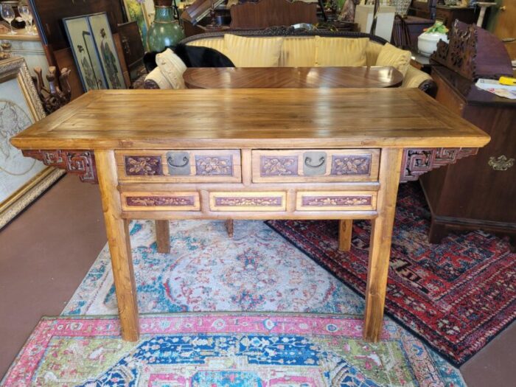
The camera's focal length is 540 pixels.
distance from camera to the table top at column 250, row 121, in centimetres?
192.2 cm

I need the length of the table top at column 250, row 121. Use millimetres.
1667 mm

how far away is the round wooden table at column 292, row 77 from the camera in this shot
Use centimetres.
305.6 cm

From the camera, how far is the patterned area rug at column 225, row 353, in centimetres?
210.3 cm

